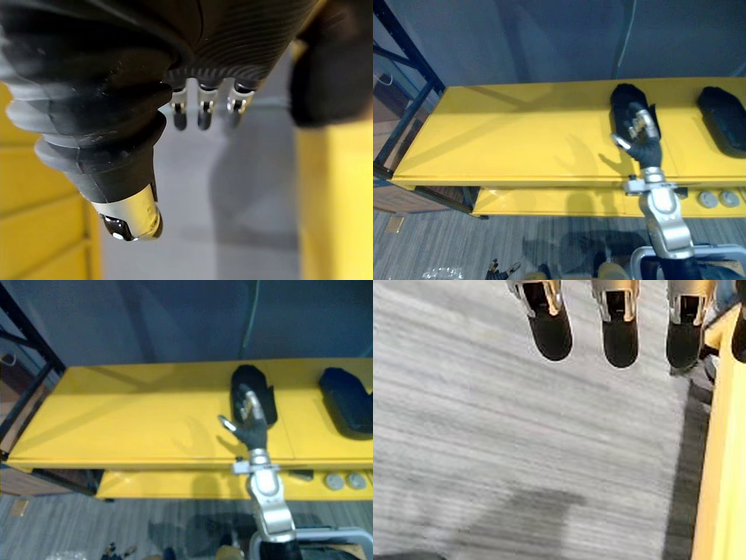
What's the depth of the point at (687, 408) in this frame?
74.3 centimeters
Let me know the depth of the point at (442, 505).
61.4 centimeters
Depth to the point at (724, 525), please.
46.9 centimeters
Give the depth of the point at (431, 400) relative to the camera.
65.1 centimeters
What is the direct line distance between the point at (379, 412) and the point at (687, 408)?
46.1 centimeters
Measure the point at (570, 548) to the point at (442, 505), straight line.
17.8 centimeters
Now find how far the point at (431, 400) is from the point at (724, 525).
42.4 centimeters
Would you say the point at (618, 559) lies more than 130 centimeters from where the camera is? Reply YES or NO.
NO
